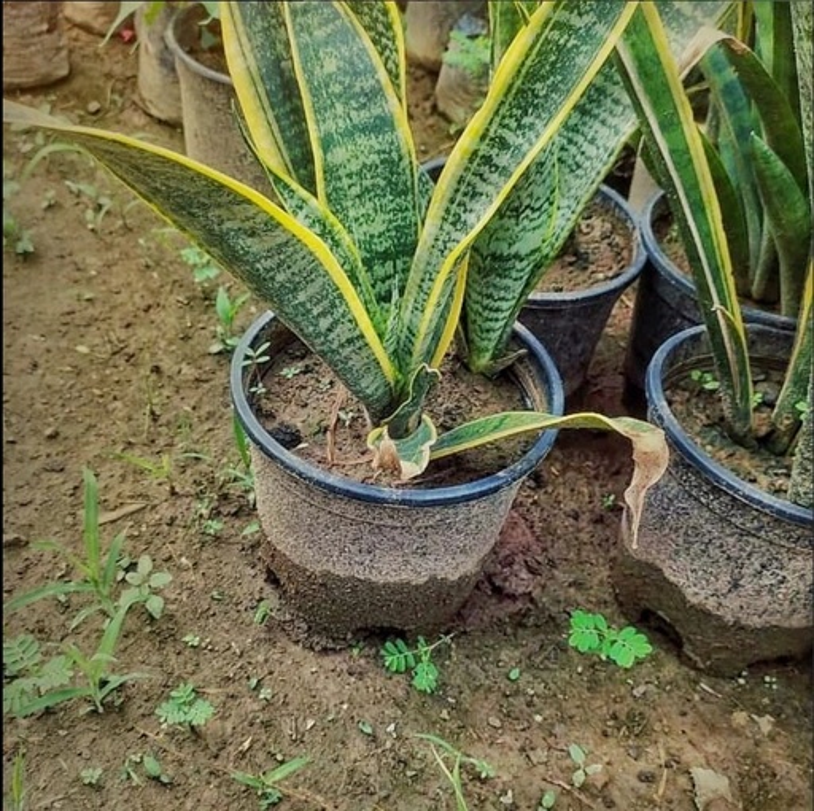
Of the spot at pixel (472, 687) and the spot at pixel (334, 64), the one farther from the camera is the spot at pixel (472, 687).
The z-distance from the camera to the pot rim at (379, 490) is 1036mm.
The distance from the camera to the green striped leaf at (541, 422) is 1020mm.
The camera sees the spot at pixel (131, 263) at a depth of 1509mm.
